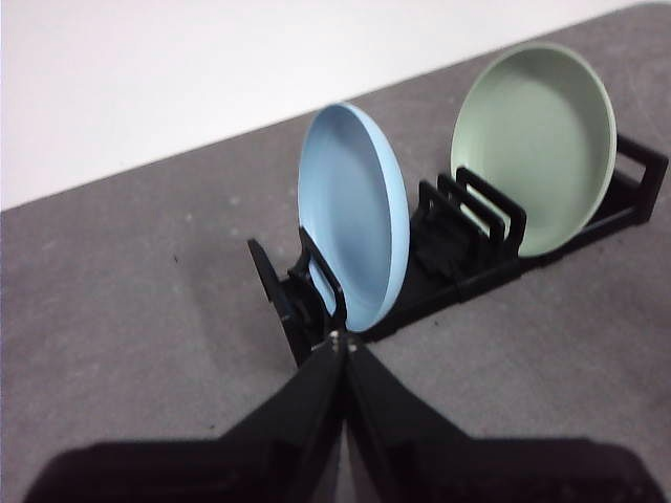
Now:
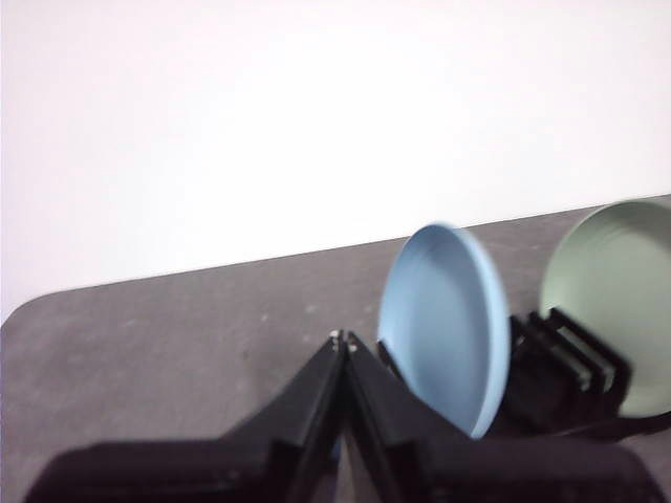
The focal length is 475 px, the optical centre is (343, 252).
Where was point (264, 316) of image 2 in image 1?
[189, 216]
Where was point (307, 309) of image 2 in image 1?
[232, 201]
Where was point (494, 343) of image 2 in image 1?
[393, 222]
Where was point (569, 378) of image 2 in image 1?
[473, 232]
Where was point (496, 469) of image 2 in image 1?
on the gripper
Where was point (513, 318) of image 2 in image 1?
[423, 184]
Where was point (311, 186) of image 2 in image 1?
[211, 64]
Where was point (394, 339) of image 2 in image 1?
[315, 223]
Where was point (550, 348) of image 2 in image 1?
[457, 207]
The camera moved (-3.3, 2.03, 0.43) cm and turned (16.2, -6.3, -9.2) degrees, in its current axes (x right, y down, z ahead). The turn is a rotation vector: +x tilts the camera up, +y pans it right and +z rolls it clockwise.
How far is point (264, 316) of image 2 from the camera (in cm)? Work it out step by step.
In image 1: (189, 216)
Lens distortion: small
With the camera's turn undone = (189, 216) rotated by (-16.2, 6.3, 9.2) degrees = (240, 331)
Shift in x = 240 − 264 = -24 px
Pixels from centre = 240 − 343 = -103 px
Depth = (focal length × move right − pixels from centre × move ahead) / shift = (475 × (-3.3) − (-103) × 0.43) / (-24) = (-1567.5 − (-44.29)) / (-24) = -1523.21 / (-24) = 63.5 cm
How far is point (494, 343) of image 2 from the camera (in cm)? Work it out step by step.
In image 1: (393, 222)
Lens distortion: small
With the camera's turn undone = (393, 222) rotated by (-16.2, 6.3, 9.2) degrees = (442, 372)
Shift in x = 442 − 494 = -52 px
Pixels from centre = 442 − 343 = 99 px
Depth = (focal length × move right − pixels from centre × move ahead) / shift = (475 × (-3.3) − 99 × 0.43) / (-52) = (-1567.5 − 42.57) / (-52) = -1610.07 / (-52) = 31.0 cm
